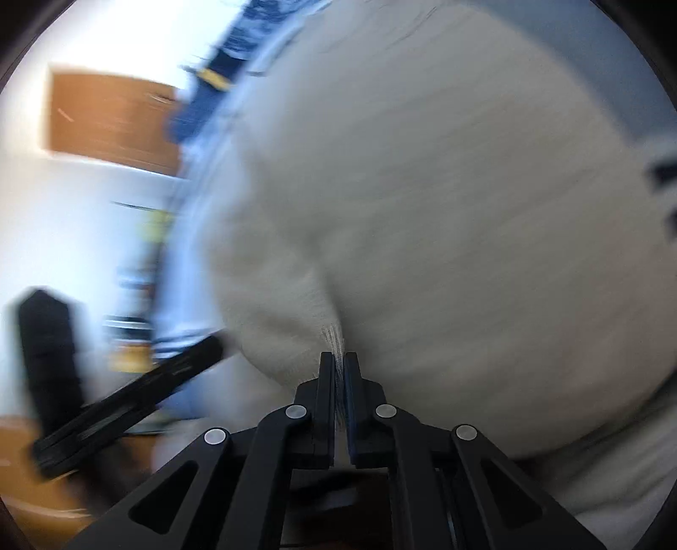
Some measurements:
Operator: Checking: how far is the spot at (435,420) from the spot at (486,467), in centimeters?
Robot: 5.5 cm
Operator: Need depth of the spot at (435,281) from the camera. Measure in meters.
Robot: 0.114 m
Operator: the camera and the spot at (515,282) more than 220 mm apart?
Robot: no
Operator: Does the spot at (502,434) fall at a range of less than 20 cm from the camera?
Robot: yes
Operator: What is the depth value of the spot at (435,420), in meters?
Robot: 0.108 m
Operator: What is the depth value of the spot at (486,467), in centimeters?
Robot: 5.4 cm
